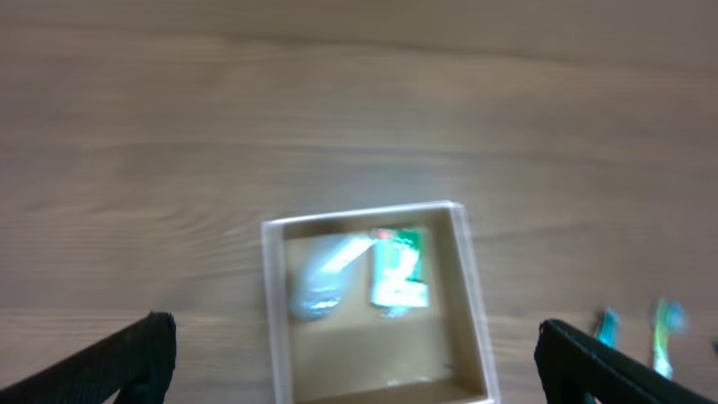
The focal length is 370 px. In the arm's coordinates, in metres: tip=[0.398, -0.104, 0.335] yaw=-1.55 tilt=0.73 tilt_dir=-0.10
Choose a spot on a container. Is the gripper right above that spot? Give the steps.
Container: at (352, 358)
Where the gripper would land: (327, 309)
Gap right in the picture: about 0.030 m
Gap up in the picture: about -0.053 m
Picture right, in the arm's axes = (cos(yaw), sin(yaw)) = (cos(-1.55), sin(-1.55)) = (0.021, -1.000)
Picture up, in the arm's axes = (-sin(yaw), cos(yaw)) = (1.000, 0.021)
Move = gap right * picture right + gap up * picture up = 0.030 * (0.021, -1.000) + (-0.053) * (1.000, 0.021) = (-0.052, -0.031) m
Target = tip + move = (0.398, -0.104) + (-0.052, -0.031) = (0.346, -0.135) m
Distance to move = sqrt((-0.052)^2 + (-0.031)^2) = 0.061 m
Lined up (within 0.02 m)? 0.061 >= 0.02, so no
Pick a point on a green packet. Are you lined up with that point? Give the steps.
Green packet: at (399, 287)
Where the gripper would land: (327, 309)
Gap right in the picture: about 0.086 m
Gap up in the picture: about 0.026 m
Picture right, in the arm's axes = (cos(yaw), sin(yaw)) = (cos(-1.55), sin(-1.55)) = (0.021, -1.000)
Picture up, in the arm's axes = (-sin(yaw), cos(yaw)) = (1.000, 0.021)
Move = gap right * picture right + gap up * picture up = 0.086 * (0.021, -1.000) + 0.026 * (1.000, 0.021) = (0.028, -0.085) m
Target = tip + move = (0.398, -0.104) + (0.028, -0.085) = (0.426, -0.189) m
Distance to move = sqrt(0.028^2 + (-0.085)^2) = 0.089 m
Lined up (within 0.02 m)? 0.089 >= 0.02, so no
